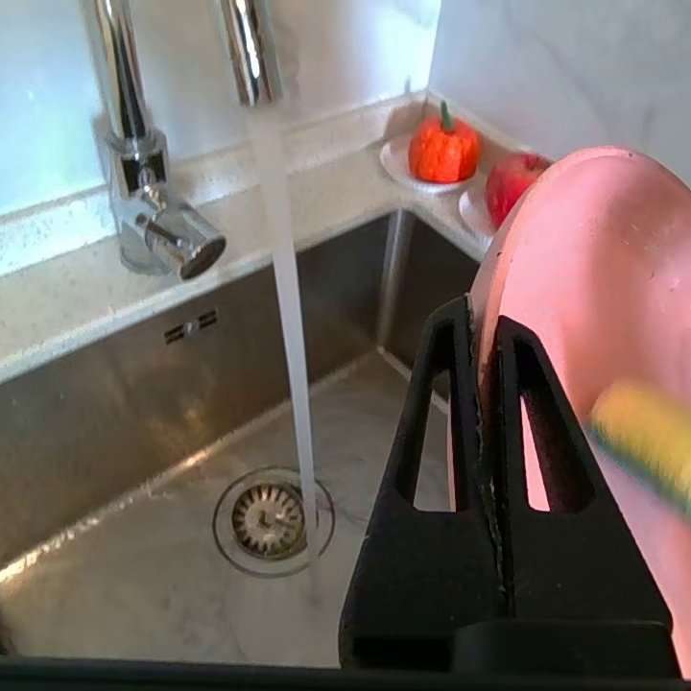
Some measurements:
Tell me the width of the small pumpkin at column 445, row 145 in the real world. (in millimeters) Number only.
75

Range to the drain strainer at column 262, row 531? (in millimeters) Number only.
651

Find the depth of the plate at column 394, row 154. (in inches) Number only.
27.5

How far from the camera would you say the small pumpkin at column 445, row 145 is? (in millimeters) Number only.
644

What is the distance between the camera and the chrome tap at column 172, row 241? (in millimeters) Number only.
444

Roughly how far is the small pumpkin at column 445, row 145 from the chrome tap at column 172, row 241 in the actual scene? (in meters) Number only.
0.317

